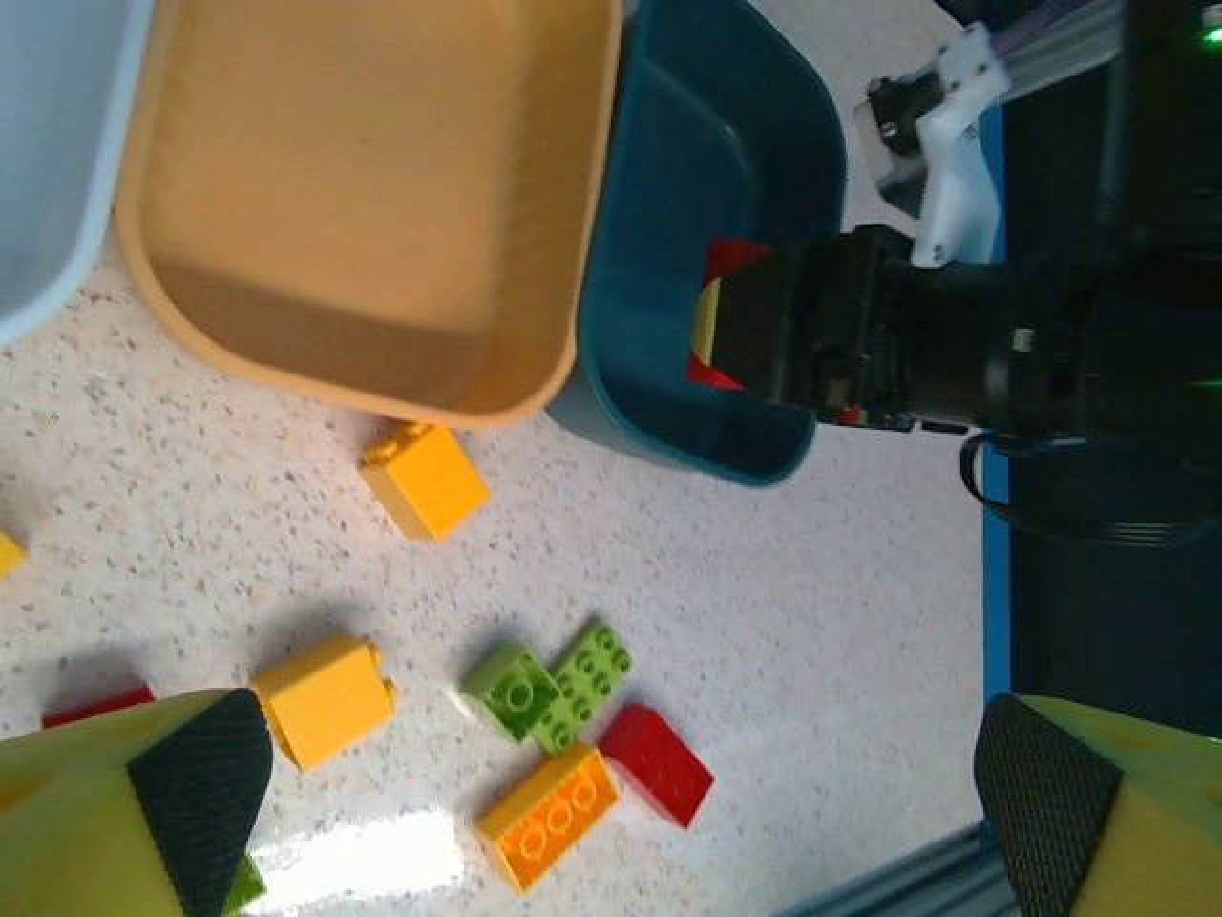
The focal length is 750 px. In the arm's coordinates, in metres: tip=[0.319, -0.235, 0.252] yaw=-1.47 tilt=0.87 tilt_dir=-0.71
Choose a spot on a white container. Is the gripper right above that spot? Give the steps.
White container: at (69, 52)
Where the gripper would land: (211, 588)
Gap right in the picture: about -0.053 m
Gap up in the picture: about 0.186 m
Picture right, in the arm's axes = (cos(yaw), sin(yaw)) = (cos(-1.47), sin(-1.47)) = (0.101, -0.995)
Picture up, in the arm's axes = (-sin(yaw), cos(yaw)) = (0.995, 0.101)
Move = gap right * picture right + gap up * picture up = -0.053 * (0.101, -0.995) + 0.186 * (0.995, 0.101) = (0.180, 0.072) m
New position = tip + move = (0.319, -0.235) + (0.180, 0.072) = (0.499, -0.163) m
Length of the move = sqrt(0.180^2 + 0.072^2) = 0.194 m
Lined up (within 0.02 m)? 0.194 >= 0.02, so no
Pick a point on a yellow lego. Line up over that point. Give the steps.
Yellow lego: at (548, 812)
Where the gripper would land: (211, 588)
Gap right in the picture: about 0.140 m
Gap up in the picture: about -0.109 m
Picture right, in the arm's axes = (cos(yaw), sin(yaw)) = (cos(-1.47), sin(-1.47)) = (0.101, -0.995)
Picture up, in the arm's axes = (-sin(yaw), cos(yaw)) = (0.995, 0.101)
Move = gap right * picture right + gap up * picture up = 0.140 * (0.101, -0.995) + (-0.109) * (0.995, 0.101) = (-0.094, -0.150) m
New position = tip + move = (0.319, -0.235) + (-0.094, -0.150) = (0.225, -0.385) m
Length of the move = sqrt((-0.094)^2 + (-0.150)^2) = 0.177 m
Lined up already (within 0.02 m)? 0.177 >= 0.02, so no
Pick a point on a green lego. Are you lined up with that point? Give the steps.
Green lego: at (596, 660)
Where the gripper would land: (211, 588)
Gap right in the picture: about 0.174 m
Gap up in the picture: about -0.045 m
Picture right, in the arm's axes = (cos(yaw), sin(yaw)) = (cos(-1.47), sin(-1.47)) = (0.101, -0.995)
Picture up, in the arm's axes = (-sin(yaw), cos(yaw)) = (0.995, 0.101)
Move = gap right * picture right + gap up * picture up = 0.174 * (0.101, -0.995) + (-0.045) * (0.995, 0.101) = (-0.027, -0.178) m
New position = tip + move = (0.319, -0.235) + (-0.027, -0.178) = (0.292, -0.413) m
Length of the move = sqrt((-0.027)^2 + (-0.178)^2) = 0.180 m
Lined up (within 0.02 m)? 0.180 >= 0.02, so no
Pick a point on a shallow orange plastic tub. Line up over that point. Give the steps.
Shallow orange plastic tub: at (354, 205)
Where the gripper would land: (211, 588)
Gap right in the picture: about 0.047 m
Gap up in the picture: about 0.159 m
Picture right, in the arm's axes = (cos(yaw), sin(yaw)) = (cos(-1.47), sin(-1.47)) = (0.101, -0.995)
Picture up, in the arm's axes = (-sin(yaw), cos(yaw)) = (0.995, 0.101)
Move = gap right * picture right + gap up * picture up = 0.047 * (0.101, -0.995) + 0.159 * (0.995, 0.101) = (0.163, -0.031) m
New position = tip + move = (0.319, -0.235) + (0.163, -0.031) = (0.482, -0.266) m
Length of the move = sqrt(0.163^2 + (-0.031)^2) = 0.166 m
Lined up already (within 0.02 m)? 0.166 >= 0.02, so no
